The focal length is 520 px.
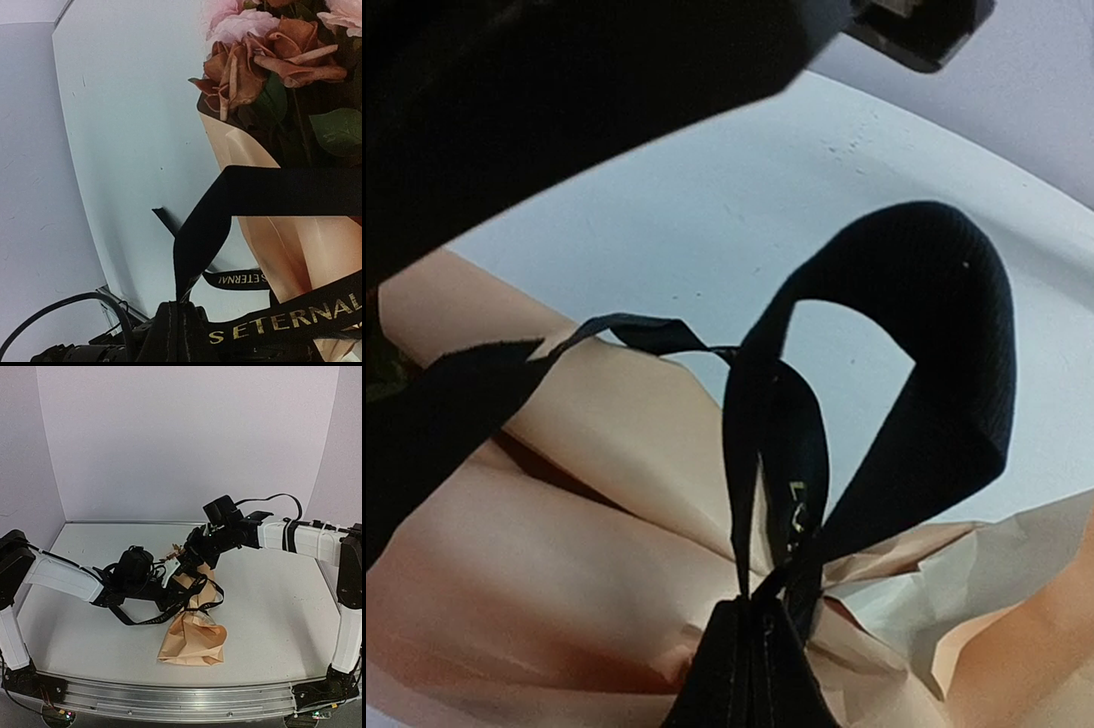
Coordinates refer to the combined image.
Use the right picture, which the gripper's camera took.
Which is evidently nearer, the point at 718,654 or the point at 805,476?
the point at 718,654

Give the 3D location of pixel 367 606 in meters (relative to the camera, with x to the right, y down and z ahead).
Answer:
(-0.112, 0.074, 0.120)

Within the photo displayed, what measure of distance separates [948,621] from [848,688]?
3.5cm

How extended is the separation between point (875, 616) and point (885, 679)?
19mm

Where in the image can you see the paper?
(511,515)

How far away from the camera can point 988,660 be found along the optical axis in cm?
12.4

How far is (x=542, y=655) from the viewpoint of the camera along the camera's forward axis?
0.12 metres

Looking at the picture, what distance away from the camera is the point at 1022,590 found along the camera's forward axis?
0.400 ft

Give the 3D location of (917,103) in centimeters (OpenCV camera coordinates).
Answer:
(20.1, -28.3, 48.7)

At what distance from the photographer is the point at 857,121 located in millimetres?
440

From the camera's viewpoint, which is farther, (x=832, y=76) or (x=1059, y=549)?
(x=832, y=76)

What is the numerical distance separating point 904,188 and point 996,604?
0.34 metres

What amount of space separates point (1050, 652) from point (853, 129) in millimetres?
434

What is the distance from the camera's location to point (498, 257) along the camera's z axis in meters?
0.27

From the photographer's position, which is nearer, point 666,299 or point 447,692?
point 447,692

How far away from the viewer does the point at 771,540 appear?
0.14 metres

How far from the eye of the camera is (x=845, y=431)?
0.24 meters

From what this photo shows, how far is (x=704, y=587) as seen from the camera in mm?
129
